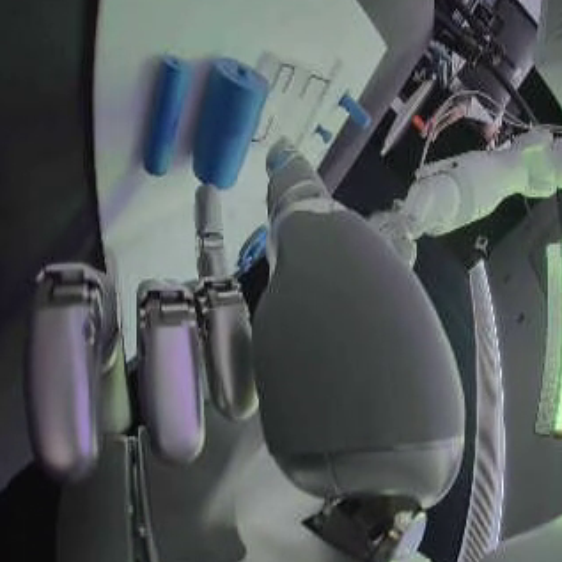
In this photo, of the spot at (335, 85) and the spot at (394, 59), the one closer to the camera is the spot at (335, 85).
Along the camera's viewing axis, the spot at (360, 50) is 22.8 cm out.
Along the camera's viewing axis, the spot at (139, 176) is 11.8 cm out.
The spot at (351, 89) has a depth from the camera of 28.9 cm.
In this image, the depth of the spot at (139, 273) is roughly 18.3 cm.
